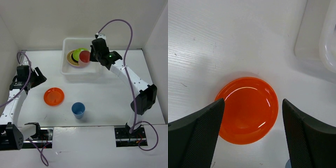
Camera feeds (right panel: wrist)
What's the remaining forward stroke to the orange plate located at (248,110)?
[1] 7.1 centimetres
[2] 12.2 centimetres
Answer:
[1] 7.1 centimetres
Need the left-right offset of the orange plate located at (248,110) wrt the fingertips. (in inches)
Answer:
left 0.7 inches
